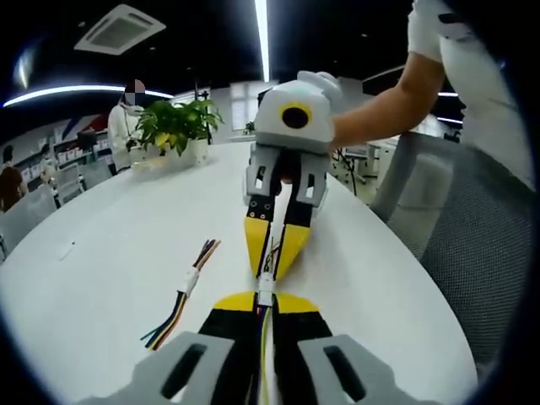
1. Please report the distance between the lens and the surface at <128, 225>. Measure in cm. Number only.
26.6
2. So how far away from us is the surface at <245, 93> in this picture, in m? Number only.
4.691
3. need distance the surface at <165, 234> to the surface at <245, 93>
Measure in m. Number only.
5.808
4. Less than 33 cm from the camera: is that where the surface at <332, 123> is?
Yes.
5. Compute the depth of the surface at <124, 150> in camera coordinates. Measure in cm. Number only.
102.5
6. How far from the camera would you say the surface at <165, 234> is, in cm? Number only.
24.4
